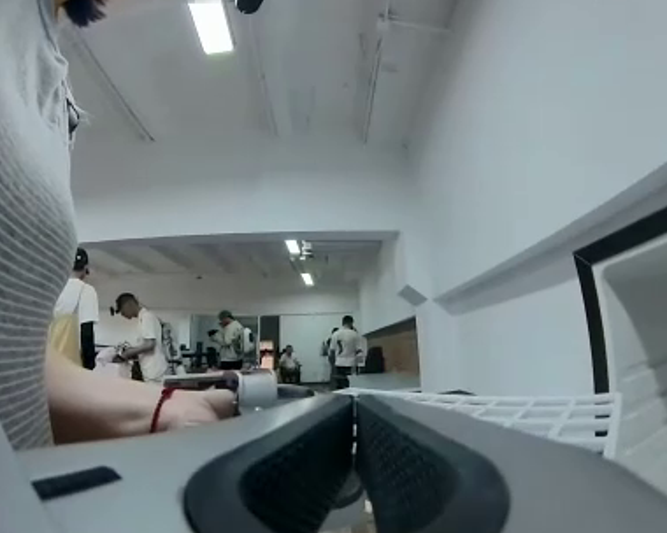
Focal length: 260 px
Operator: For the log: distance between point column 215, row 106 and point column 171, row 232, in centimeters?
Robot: 133.0 centimeters.
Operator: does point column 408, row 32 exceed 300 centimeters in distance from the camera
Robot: No.
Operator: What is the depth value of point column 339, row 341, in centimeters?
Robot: 436.0 centimeters.
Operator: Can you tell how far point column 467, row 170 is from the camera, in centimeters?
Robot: 142.6 centimeters.
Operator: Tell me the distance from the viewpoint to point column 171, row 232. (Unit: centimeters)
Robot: 230.0 centimeters.
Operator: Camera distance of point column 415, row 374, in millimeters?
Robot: 2736 millimeters.
